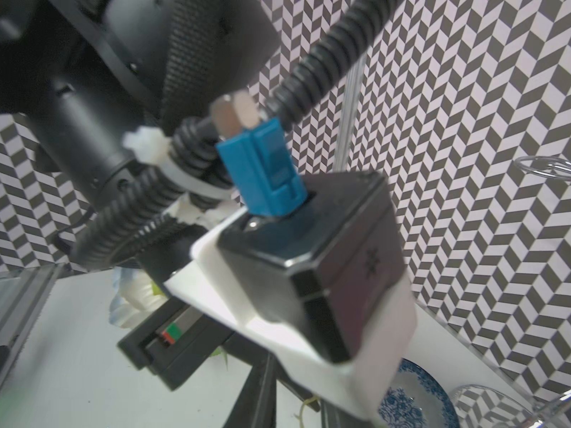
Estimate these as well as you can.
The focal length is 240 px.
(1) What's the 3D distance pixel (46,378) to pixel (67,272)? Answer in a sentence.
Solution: It's about 260 millimetres.
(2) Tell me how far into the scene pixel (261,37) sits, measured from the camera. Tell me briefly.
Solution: Approximately 98 millimetres.
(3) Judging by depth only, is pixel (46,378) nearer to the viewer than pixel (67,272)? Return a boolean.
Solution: True
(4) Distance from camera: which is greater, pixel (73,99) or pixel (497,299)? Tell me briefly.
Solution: Looks like pixel (497,299).
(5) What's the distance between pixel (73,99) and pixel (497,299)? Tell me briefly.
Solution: 570 millimetres or so.
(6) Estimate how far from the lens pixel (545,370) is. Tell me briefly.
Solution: Approximately 352 millimetres.
